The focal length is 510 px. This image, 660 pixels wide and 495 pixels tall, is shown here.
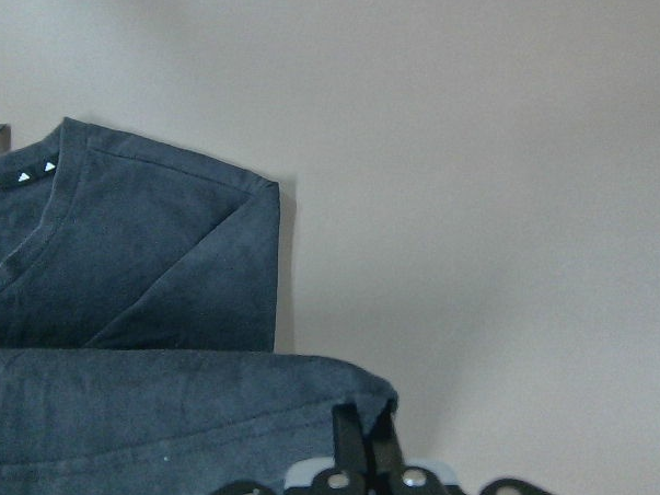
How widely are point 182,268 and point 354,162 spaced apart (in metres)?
0.127

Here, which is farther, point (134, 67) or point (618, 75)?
point (134, 67)

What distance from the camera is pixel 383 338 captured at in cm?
28.9

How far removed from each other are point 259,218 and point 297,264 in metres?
0.037

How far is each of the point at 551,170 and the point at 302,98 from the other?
0.163 metres

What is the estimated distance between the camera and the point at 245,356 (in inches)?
7.67

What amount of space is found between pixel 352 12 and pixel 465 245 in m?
0.180

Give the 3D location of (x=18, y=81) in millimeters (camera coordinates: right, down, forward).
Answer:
(-235, -125, 378)

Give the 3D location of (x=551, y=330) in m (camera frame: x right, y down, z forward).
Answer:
(0.121, 0.045, 0.278)

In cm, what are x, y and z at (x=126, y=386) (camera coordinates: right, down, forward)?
(-8.0, 5.4, 19.7)

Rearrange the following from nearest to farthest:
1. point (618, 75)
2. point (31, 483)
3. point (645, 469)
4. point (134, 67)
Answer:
point (31, 483)
point (645, 469)
point (618, 75)
point (134, 67)

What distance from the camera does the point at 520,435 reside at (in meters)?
0.267

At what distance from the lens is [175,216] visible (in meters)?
0.329

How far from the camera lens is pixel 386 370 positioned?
28.6cm

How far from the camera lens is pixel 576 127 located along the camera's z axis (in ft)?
0.990

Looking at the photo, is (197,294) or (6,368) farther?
(197,294)

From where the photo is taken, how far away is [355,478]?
109 millimetres

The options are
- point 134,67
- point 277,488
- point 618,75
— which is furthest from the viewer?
point 134,67

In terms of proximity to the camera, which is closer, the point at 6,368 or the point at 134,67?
the point at 6,368

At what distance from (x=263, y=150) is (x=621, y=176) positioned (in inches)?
8.50

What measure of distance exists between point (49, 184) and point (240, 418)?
0.800 ft

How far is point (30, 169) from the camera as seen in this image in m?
0.339

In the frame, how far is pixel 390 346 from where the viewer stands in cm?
28.8
